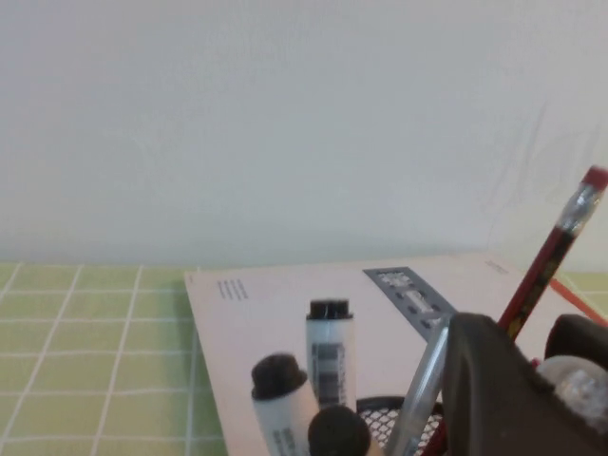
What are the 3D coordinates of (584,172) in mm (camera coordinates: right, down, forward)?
(255, -57, 517)

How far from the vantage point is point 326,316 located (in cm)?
18.6

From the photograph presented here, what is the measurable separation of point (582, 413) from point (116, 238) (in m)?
0.459

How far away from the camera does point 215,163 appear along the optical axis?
483mm

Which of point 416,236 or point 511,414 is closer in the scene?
point 511,414

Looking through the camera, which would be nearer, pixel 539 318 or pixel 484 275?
pixel 539 318

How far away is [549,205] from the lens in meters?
0.529

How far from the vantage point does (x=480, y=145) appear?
49.7cm

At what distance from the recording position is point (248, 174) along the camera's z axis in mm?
490

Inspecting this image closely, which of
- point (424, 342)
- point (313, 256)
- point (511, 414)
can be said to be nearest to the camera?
point (511, 414)

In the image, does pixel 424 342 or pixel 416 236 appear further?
pixel 416 236

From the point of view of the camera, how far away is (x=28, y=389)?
1.170 feet

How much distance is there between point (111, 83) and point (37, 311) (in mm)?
183

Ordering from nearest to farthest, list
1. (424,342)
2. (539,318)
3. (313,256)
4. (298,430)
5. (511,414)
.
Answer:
(511,414) → (298,430) → (424,342) → (539,318) → (313,256)

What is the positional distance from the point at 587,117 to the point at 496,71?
0.311ft

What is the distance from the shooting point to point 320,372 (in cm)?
18.6

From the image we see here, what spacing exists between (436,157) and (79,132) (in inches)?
11.67

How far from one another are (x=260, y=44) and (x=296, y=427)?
0.350 meters

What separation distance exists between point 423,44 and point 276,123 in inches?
5.14

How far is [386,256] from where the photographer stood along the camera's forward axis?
0.538 metres

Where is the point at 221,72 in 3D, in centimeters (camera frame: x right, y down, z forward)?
(-6.0, -12.7, 45.0)

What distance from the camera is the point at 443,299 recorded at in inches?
17.71

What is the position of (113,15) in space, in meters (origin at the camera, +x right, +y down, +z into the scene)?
(-0.135, -0.161, 0.424)
